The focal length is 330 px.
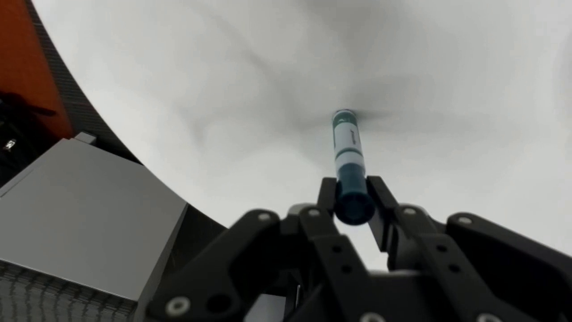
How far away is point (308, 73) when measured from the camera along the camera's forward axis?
0.804ft

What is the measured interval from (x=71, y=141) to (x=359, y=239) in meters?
1.171

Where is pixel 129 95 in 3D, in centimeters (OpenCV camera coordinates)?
(-13.2, -5.6, 27.7)

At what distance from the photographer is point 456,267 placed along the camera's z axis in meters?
0.090

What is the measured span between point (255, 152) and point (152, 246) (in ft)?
2.763

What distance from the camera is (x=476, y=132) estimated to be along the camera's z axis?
0.840ft

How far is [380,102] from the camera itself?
0.825ft

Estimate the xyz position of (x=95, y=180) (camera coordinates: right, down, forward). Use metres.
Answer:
(-0.628, 0.060, 1.076)

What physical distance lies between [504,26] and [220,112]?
0.689 feet

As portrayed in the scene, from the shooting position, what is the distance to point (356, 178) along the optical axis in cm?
16.0

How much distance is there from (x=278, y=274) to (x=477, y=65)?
0.202 metres

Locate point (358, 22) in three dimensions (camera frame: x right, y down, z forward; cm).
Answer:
(4.8, -9.4, 22.1)

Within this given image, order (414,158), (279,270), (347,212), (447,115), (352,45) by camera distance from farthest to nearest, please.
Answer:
(414,158) > (447,115) > (352,45) > (347,212) > (279,270)

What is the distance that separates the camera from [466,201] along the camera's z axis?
29.8 centimetres

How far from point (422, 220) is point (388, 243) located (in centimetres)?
2.2

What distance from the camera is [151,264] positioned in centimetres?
95.6

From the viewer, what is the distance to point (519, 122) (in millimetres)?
247

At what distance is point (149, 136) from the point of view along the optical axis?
29.9 centimetres

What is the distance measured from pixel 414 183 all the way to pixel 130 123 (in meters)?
0.259

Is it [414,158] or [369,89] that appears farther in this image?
[414,158]

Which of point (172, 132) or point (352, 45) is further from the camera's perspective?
point (172, 132)

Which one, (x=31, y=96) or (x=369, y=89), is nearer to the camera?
(x=369, y=89)

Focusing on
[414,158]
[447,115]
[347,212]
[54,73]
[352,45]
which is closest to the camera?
[347,212]
